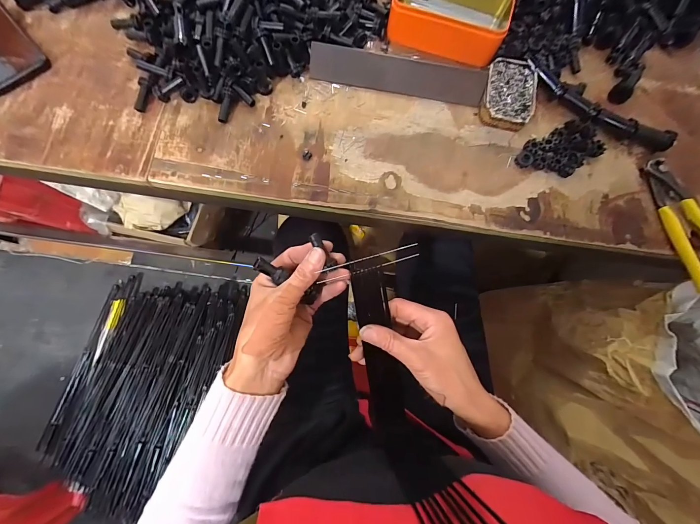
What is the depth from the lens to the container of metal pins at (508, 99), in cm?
38.5
